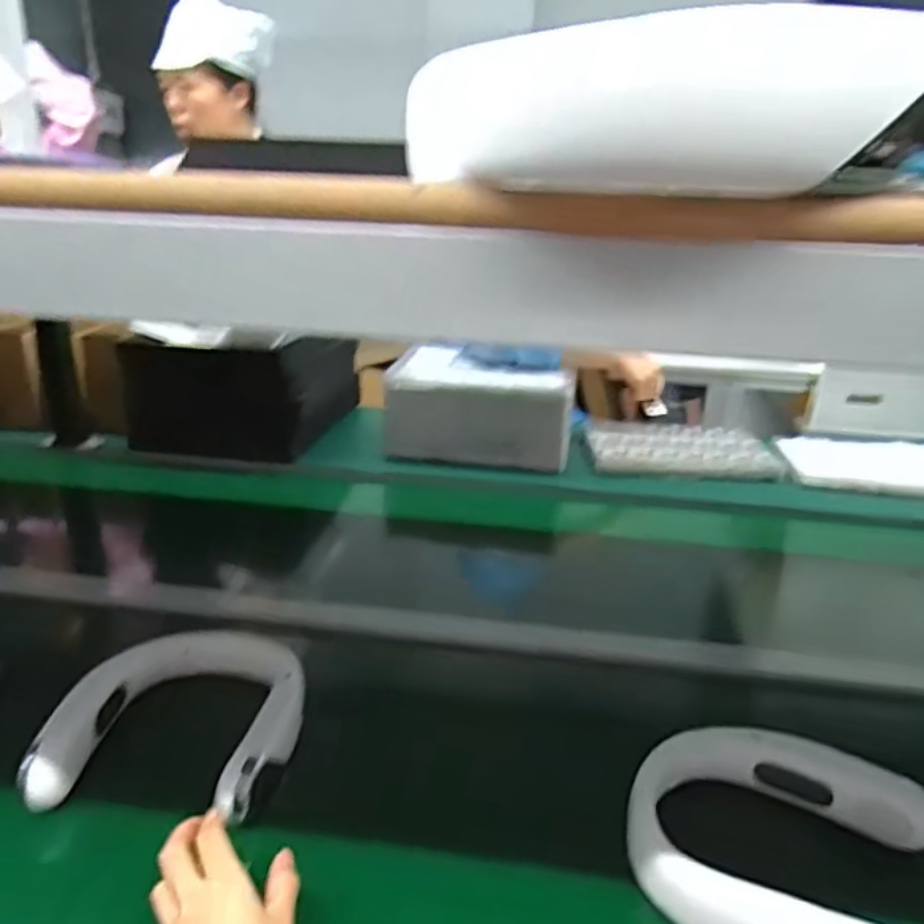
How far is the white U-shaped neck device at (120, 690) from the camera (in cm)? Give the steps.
Endpoints: (36, 735), (300, 735)
Actual size: about 22.7 cm
Size in pixels = 300 - 36 = 264 px
Focal length: about 750 px
Depth = focal length * actual size / size in pixels = 750 * 22.7 / 264 = 64.5 cm
